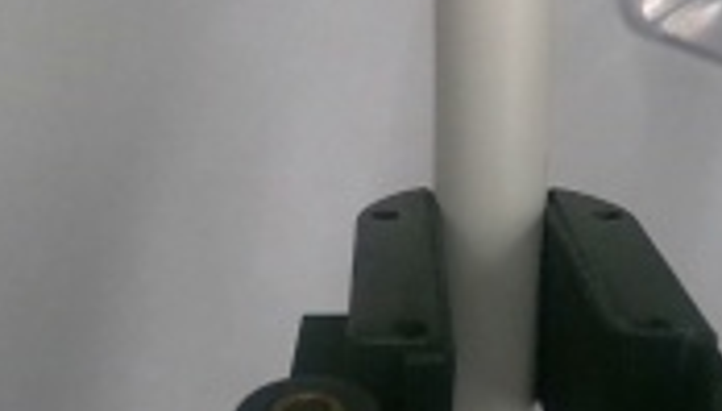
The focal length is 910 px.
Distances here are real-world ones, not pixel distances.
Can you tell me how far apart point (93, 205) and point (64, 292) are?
17mm

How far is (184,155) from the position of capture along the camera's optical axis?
176mm

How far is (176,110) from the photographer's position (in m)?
0.176

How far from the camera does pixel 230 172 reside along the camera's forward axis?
17.7 centimetres

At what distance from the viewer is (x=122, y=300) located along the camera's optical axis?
169 millimetres

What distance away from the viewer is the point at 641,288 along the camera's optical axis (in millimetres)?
78

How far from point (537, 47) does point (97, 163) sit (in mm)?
104

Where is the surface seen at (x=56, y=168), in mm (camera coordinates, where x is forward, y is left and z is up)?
(170, 57, 7)

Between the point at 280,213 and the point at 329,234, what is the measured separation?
0.42 inches

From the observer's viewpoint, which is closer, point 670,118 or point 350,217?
point 350,217

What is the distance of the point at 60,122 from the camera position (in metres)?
0.171

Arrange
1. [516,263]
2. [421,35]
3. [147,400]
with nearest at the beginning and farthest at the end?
[516,263], [147,400], [421,35]

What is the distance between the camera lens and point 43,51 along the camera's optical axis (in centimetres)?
17.2

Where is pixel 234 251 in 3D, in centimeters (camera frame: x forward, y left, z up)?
(17.5, 2.4, -0.9)

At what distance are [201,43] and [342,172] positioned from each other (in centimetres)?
3.8

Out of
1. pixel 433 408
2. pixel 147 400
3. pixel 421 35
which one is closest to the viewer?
pixel 433 408

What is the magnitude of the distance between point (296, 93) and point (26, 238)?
0.191ft

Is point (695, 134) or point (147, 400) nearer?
point (147, 400)

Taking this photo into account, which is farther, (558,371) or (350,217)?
(350,217)

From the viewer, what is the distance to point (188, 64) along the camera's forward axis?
0.178m

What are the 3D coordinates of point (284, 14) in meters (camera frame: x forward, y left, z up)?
(0.184, 0.015, 0.039)

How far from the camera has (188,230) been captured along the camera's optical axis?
0.570 ft
